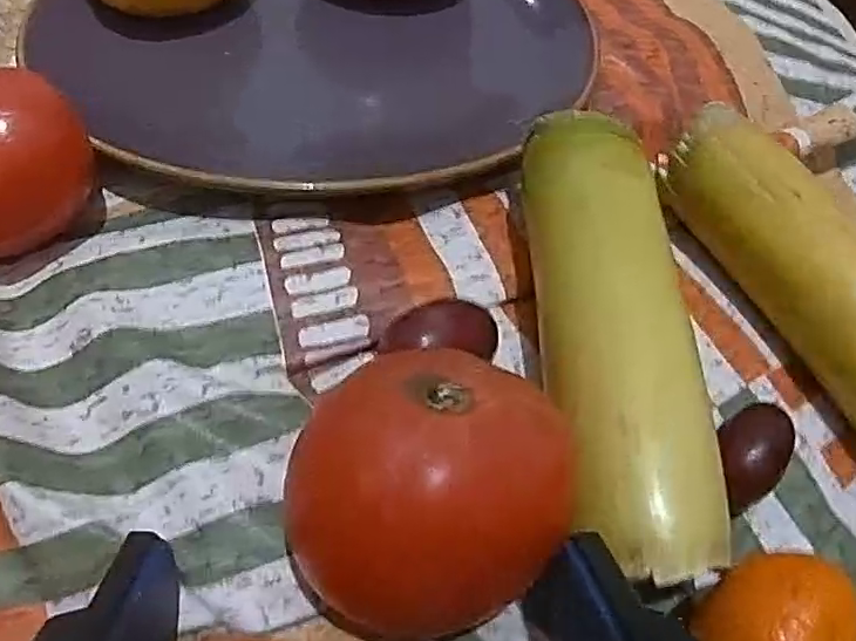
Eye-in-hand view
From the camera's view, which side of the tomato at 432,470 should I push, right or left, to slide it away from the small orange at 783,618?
right
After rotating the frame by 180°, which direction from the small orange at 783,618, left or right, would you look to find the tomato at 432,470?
right
